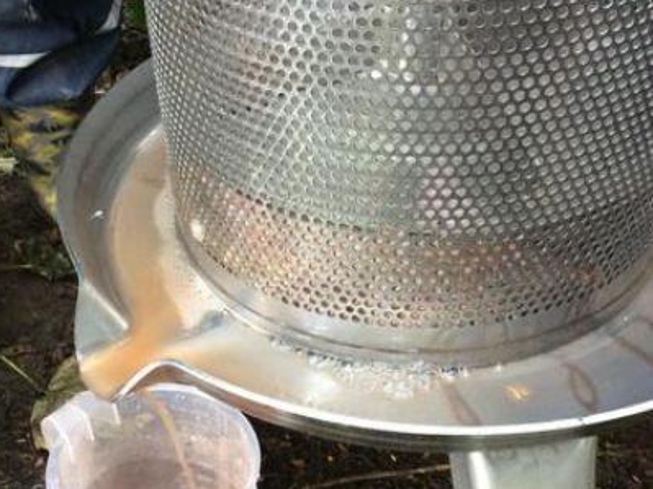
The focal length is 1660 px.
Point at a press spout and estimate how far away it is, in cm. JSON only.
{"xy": [125, 368], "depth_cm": 86.9}
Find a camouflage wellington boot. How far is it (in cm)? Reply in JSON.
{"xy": [43, 143], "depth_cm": 128.2}
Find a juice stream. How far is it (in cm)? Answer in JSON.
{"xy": [179, 453], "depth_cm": 112.3}
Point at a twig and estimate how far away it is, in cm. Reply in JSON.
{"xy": [365, 480], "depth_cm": 116.8}
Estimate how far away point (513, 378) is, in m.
0.867
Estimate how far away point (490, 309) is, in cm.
86.1
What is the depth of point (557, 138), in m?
0.815
